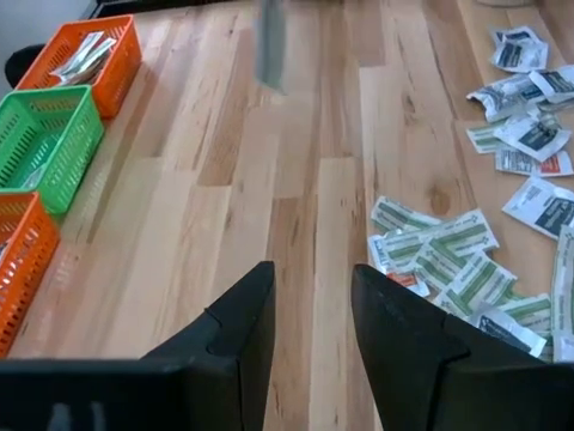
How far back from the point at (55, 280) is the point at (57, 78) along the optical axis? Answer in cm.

13.3 cm

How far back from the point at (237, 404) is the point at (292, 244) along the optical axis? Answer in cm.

28.5 cm

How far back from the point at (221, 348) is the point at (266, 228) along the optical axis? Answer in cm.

29.5 cm

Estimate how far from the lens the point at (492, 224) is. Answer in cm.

32.2 cm

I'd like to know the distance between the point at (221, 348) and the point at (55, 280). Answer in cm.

36.4 cm

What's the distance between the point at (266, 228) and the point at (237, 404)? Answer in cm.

30.0 cm

